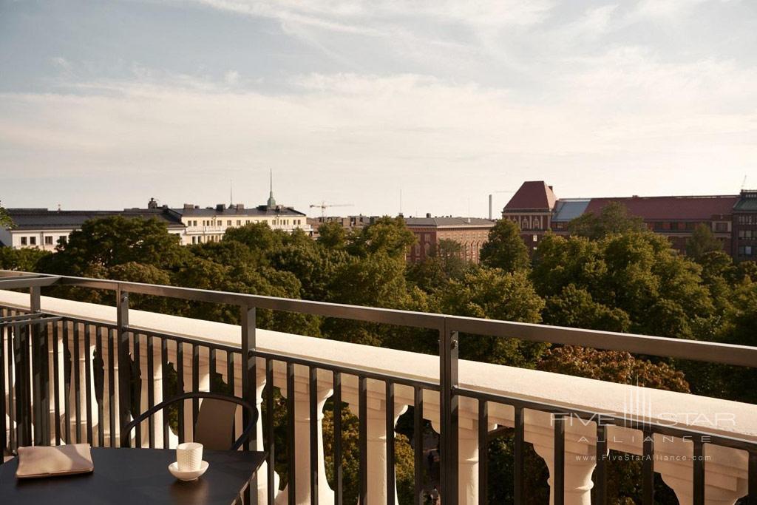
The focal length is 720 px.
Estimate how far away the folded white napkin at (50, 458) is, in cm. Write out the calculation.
Endpoints: (18, 463), (92, 458)
True span ≈ 20.9 cm
Span in pixels = √((92 - 18)² + (463 - 458)²) = 74 px
Depth = focal length × true span / span in pixels = 720 × 20.9 / 74 = 203.4 cm
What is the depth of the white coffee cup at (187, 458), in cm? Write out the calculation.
Endpoints: (189, 442), (189, 471)
True span ≈ 8.0 cm
Span in pixels = 471 - 442 = 29 px
Depth = focal length × true span / span in pixels = 720 × 8.0 / 29 = 198.6 cm
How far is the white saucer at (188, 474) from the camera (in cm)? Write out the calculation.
Endpoints: (168, 468), (209, 466)
True span ≈ 11.2 cm
Span in pixels = √((209 - 168)² + (468 - 466)²) = 41 px
Depth = focal length × true span / span in pixels = 720 × 11.2 / 41 = 196.7 cm
